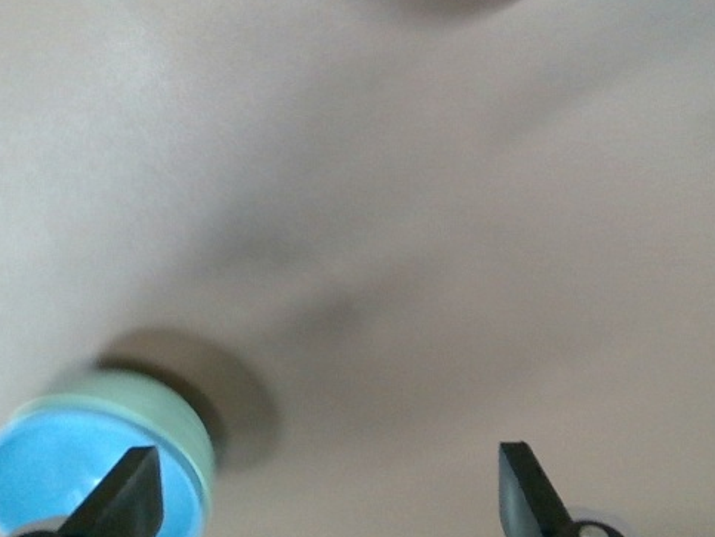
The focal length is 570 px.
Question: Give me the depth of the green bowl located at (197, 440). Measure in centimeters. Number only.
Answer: 34.2

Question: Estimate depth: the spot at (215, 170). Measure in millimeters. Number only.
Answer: 307

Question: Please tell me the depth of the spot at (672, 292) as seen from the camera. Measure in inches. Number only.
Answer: 11.9

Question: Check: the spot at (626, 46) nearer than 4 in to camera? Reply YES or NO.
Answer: NO.

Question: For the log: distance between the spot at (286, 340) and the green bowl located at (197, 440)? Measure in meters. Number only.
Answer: 0.077

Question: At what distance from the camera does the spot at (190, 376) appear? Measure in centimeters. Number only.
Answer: 38.0

